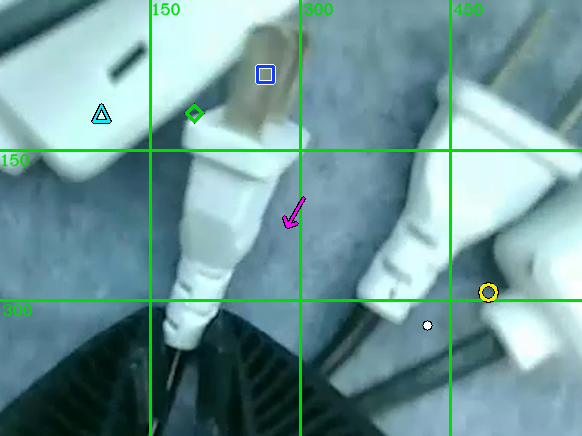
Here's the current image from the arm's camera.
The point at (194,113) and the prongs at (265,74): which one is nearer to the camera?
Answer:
Looks like the prongs at (265,74).
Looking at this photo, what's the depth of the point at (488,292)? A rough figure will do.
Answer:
It's about 0.13 m away.
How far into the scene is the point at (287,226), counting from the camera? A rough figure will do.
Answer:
The point at (287,226) sits about 0.12 m away.
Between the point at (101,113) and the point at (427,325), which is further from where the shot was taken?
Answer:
The point at (427,325) is deeper.
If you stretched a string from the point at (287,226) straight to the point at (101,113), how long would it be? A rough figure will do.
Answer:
The distance is about 0.04 m.
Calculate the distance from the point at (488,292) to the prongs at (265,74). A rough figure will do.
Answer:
0.06 m
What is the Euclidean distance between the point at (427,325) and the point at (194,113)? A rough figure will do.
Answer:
Estimated: 0.06 m.
